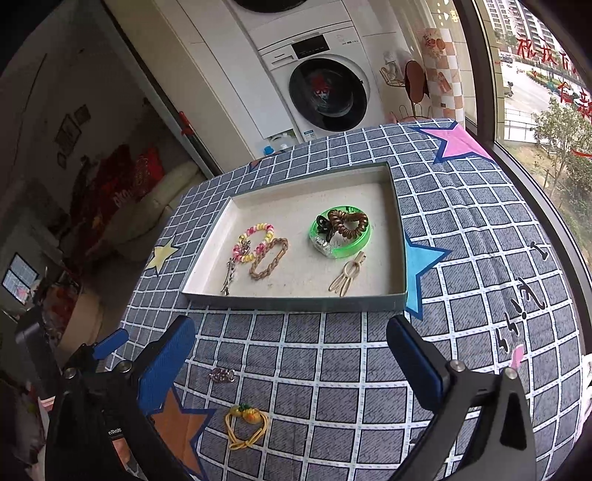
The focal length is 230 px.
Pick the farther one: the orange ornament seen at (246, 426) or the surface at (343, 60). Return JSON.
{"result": "surface at (343, 60)"}

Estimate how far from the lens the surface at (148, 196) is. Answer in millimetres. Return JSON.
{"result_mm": 1116}

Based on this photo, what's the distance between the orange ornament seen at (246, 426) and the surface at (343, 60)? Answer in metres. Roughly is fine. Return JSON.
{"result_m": 1.45}

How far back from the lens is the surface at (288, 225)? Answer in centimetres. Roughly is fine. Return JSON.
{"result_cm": 33}

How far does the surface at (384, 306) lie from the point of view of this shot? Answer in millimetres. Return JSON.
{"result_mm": 192}

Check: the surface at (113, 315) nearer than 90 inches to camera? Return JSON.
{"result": true}

